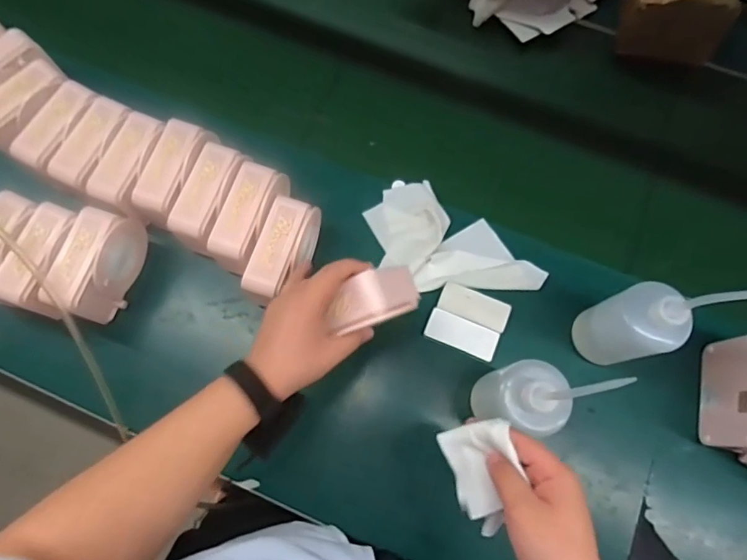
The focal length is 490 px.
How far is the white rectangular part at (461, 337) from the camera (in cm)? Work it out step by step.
Opposite edges: (428, 320), (495, 348)
Actual size ≈ 9.4 cm
Size in the image = √((495 − 428)² + (348 − 320)²) = 73 px
Distance from the camera = focal length × actual size / size in the image = 490 × 9.4 / 73 = 63.1 cm
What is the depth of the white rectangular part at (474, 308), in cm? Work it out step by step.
Opposite edges: (440, 293), (507, 320)
Actual size ≈ 9.6 cm
Size in the image = √((507 − 440)² + (320 − 293)²) = 72 px
Distance from the camera = focal length × actual size / size in the image = 490 × 9.6 / 72 = 65.3 cm
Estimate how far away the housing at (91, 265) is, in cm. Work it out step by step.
Opposite edges: (119, 216), (75, 314)
Actual size ≈ 13.5 cm
Size in the image = √((119 − 75)² + (314 − 216)²) = 107 px
Distance from the camera = focal length × actual size / size in the image = 490 × 13.5 / 107 = 61.8 cm
